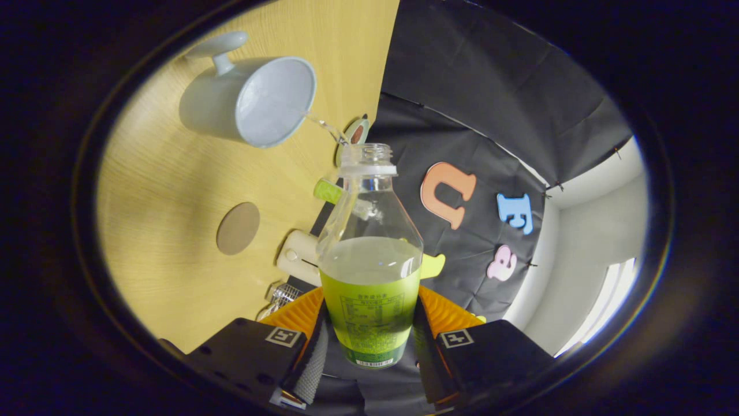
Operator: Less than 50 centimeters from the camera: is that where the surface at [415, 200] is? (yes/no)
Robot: no
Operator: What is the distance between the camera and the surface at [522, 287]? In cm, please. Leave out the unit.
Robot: 95.0
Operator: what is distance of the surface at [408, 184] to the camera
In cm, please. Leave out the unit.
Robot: 82.2
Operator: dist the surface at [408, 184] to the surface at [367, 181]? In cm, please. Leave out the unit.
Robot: 74.7
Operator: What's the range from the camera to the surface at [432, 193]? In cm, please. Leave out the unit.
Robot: 83.6
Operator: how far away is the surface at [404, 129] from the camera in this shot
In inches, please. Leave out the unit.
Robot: 32.0
